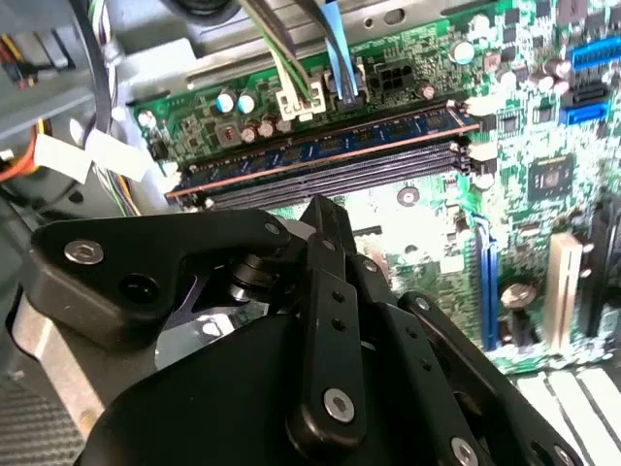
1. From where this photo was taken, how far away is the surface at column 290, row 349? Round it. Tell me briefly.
3 inches or so.
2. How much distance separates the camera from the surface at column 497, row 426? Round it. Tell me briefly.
Close to 3 inches.
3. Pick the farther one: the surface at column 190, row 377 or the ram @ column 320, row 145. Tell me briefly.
I'd go with the ram @ column 320, row 145.
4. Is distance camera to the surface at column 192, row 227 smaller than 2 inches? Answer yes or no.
No
